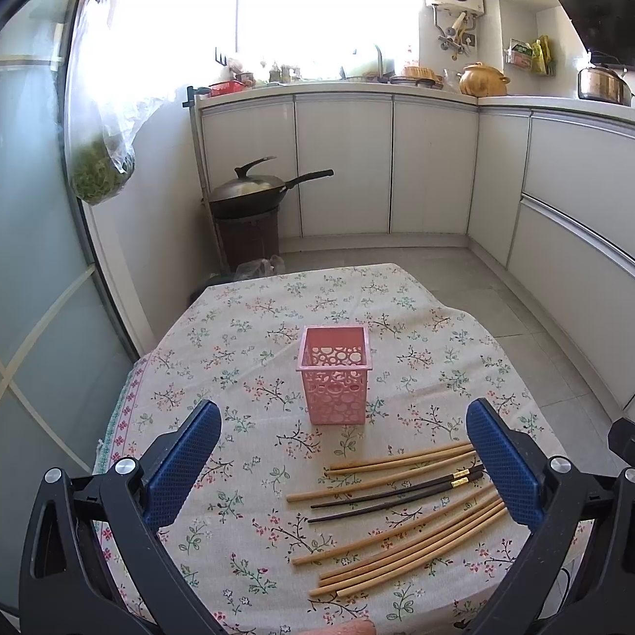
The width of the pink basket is 0.067 m.
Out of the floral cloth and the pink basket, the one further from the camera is the floral cloth.
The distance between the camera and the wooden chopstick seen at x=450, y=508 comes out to 0.260 m.
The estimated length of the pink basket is 0.119 m.
